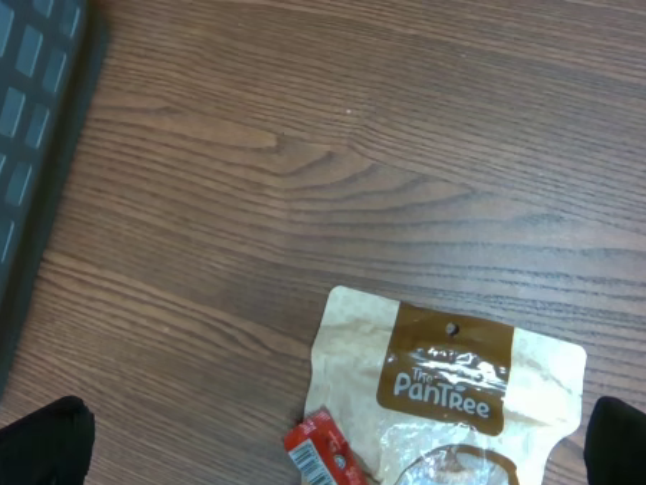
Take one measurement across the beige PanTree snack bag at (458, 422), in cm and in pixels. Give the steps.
True size ≈ 14.5 cm
Edges: (310, 388), (554, 444)
Size in pixels = sqrt((554 - 310)^2 + (444 - 388)^2) = 250 px
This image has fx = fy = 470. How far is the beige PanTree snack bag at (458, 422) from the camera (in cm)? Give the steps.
Depth = focal length * true size / size in pixels = 470 * 14.5 / 250 = 27.3 cm
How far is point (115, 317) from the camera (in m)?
0.32
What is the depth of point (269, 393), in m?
0.30
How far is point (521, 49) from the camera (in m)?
0.30
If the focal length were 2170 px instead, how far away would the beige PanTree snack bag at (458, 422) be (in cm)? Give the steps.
Depth = focal length * true size / size in pixels = 2170 * 14.5 / 250 = 125.9 cm
